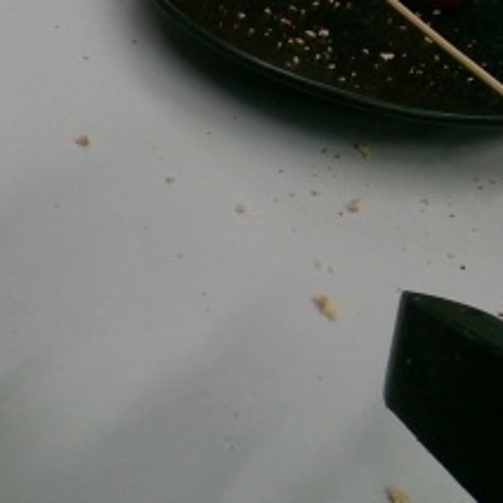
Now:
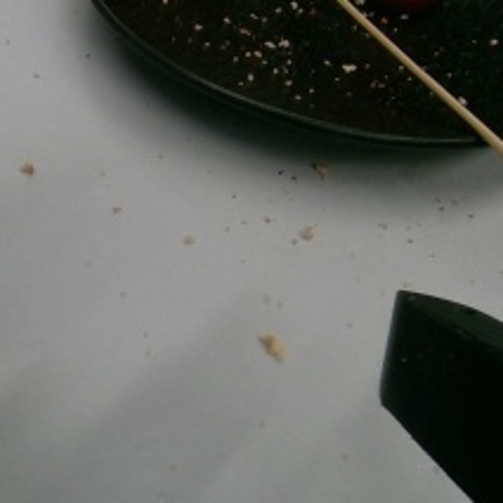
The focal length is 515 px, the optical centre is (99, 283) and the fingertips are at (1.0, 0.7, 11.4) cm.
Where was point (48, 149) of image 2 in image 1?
[101, 124]
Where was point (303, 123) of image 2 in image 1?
[352, 100]
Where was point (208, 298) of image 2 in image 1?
[261, 262]
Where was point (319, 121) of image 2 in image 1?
[367, 98]
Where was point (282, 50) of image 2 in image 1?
[322, 38]
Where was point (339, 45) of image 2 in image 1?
[376, 36]
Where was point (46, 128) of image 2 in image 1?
[97, 105]
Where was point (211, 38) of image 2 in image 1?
[255, 25]
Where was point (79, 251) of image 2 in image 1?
[134, 217]
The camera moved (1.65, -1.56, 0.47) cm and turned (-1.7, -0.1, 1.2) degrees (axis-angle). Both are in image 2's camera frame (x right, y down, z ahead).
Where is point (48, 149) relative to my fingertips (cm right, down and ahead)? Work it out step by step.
Same point in image 1: (101, 124)
Lens distortion: small
Without the rotation = (101, 124) rotated by (1.7, 0.1, -1.2) degrees = (98, 107)
Disparity in x = 98 - 48 = 50 px
Pixels from centre = 98 - 99 = -1 px
Depth = (focal length * move right - pixels from centre * move ahead) / disparity = (515 * 1.65 - (-1) * 0.47) / 50 = (849.75 - (-0.47)) / 50 = 850.22 / 50 = 17.0 cm
Right of the camera = (x - centre x) * depth / focal length = (48 - 99) * 17.0 / 515 = -1.7 cm
Down from the camera = (y - centre y) * depth / focal length = (149 - 283) * 17.0 / 515 = -4.4 cm
From the fingertips = (right, down, depth) - fingertips = (-1.7, -4.4, 17.0) - (1.0, 0.7, 11.4) = (-2.7, -5.1, 5.6) cm
Between the fingers? no
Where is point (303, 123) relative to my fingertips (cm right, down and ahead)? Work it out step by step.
Same point in image 1: (352, 100)
Lens distortion: small
Without the rotation = (352, 100) rotated by (1.7, 0.1, -1.2) degrees = (352, 77)
Disparity in x = 352 - 303 = 49 px
Pixels from centre = 352 - 99 = 253 px
Depth = (focal length * move right - pixels from centre * move ahead) / disparity = (515 * 1.65 - 253 * 0.47) / 49 = (849.75 - 118.91) / 49 = 730.84 / 49 = 14.9 cm
Right of the camera = (x - centre x) * depth / focal length = (303 - 99) * 14.9 / 515 = 5.9 cm
Down from the camera = (y - centre y) * depth / focal length = (123 - 283) * 14.9 / 515 = -4.6 cm
From the fingertips = (right, down, depth) - fingertips = (5.9, -4.6, 14.9) - (1.0, 0.7, 11.4) = (4.9, -5.3, 3.5) cm
Between the fingers? no
